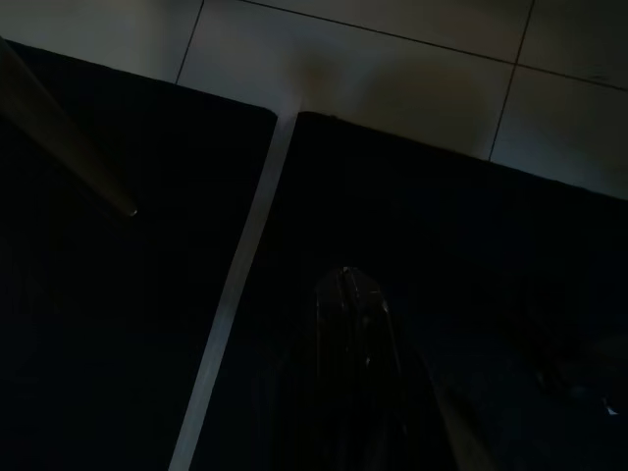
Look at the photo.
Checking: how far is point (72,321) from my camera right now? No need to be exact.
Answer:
68 centimeters
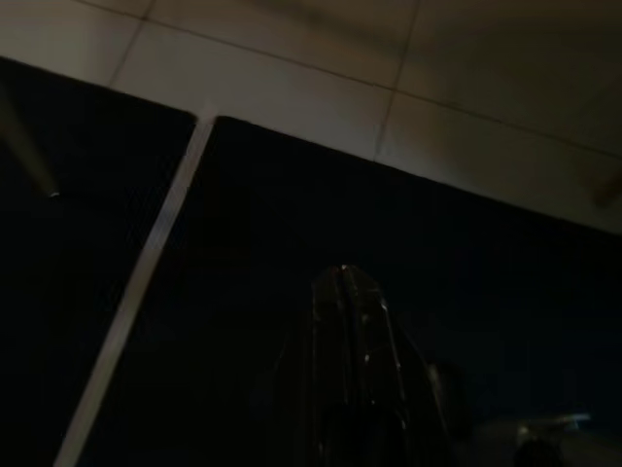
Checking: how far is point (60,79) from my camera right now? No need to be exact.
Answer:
81 centimeters
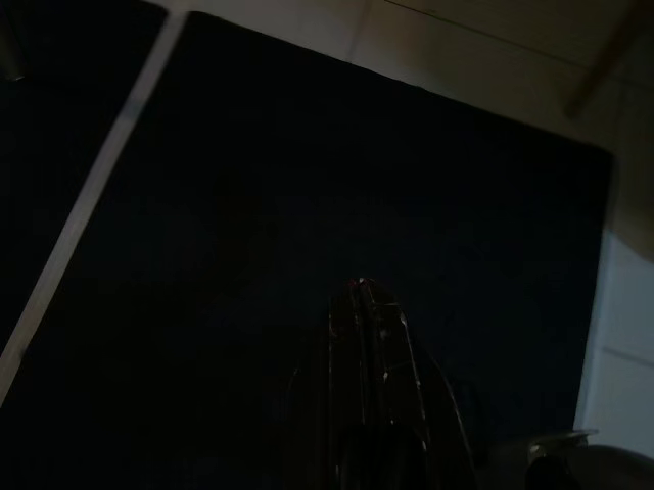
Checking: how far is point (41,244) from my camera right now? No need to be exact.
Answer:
70 centimeters
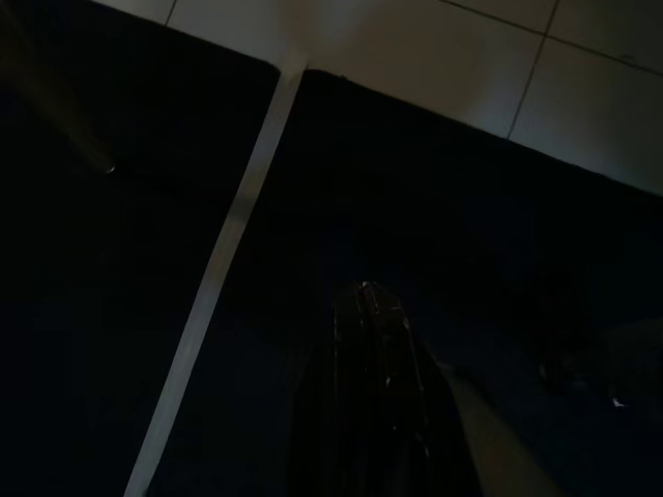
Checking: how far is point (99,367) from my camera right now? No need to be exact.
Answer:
63 centimeters
